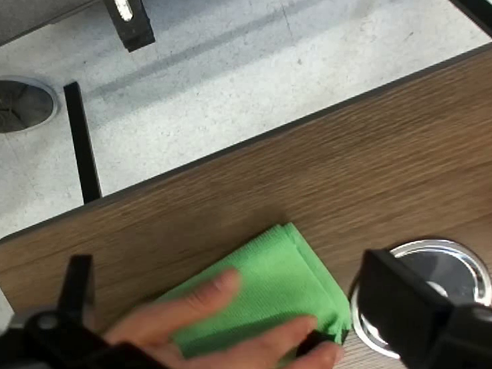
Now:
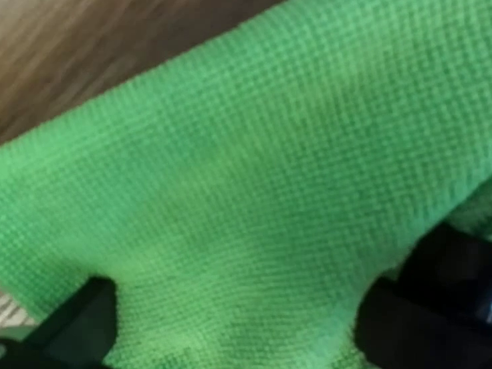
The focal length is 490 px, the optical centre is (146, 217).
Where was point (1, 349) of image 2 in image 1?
on the gripper
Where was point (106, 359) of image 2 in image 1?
on the gripper
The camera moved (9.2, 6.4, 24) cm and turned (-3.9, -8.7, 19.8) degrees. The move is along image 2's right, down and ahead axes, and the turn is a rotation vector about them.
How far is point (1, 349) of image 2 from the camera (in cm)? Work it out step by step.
In image 1: it moves with the camera, so can't triangulate
Depth ≈ 10.9 cm
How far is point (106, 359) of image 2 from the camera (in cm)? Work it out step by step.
In image 1: it moves with the camera, so can't triangulate
Depth ≈ 9.3 cm
